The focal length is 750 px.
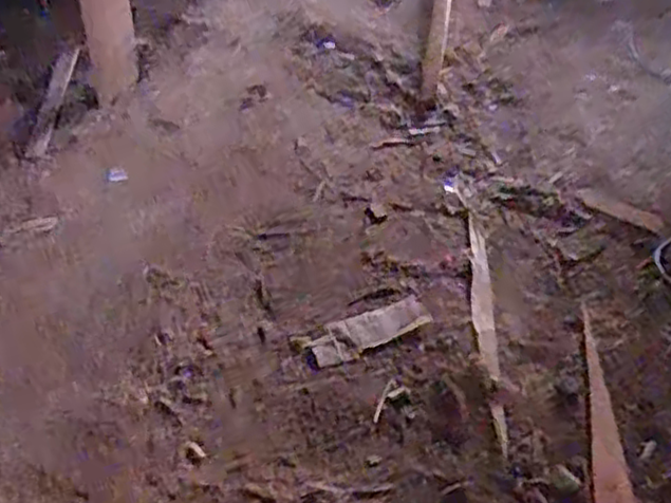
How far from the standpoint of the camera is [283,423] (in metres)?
0.78

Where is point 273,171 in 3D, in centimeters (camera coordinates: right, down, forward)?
(-8.7, -11.2, 106.0)

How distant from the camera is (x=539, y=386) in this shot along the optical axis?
812 mm

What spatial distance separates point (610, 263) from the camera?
0.94 m

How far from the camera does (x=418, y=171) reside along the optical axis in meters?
1.06

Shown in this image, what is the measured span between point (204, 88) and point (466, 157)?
40.6 centimetres

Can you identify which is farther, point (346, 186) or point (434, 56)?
point (434, 56)

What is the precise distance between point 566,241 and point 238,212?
435 mm

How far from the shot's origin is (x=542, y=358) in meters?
0.83

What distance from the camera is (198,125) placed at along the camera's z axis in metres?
1.14

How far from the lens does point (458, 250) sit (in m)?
0.95

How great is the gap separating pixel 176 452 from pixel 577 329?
1.521 ft

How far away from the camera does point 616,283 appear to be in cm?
91.5

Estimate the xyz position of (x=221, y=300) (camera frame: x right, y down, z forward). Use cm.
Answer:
(-13.2, 5.7, 87.5)

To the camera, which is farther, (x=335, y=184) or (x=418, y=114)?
(x=418, y=114)

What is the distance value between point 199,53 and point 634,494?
0.88 metres

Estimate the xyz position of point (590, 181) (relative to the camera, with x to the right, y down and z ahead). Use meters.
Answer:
(0.351, -0.097, 1.037)

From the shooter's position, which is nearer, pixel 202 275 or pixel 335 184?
pixel 202 275

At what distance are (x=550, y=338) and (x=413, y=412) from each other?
7.32 inches

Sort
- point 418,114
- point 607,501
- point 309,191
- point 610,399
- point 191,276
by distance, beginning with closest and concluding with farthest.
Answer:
point 607,501, point 610,399, point 191,276, point 309,191, point 418,114

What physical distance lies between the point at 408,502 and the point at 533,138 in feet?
1.93

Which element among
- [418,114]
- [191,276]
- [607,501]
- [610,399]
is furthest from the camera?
[418,114]

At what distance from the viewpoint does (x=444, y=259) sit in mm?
943
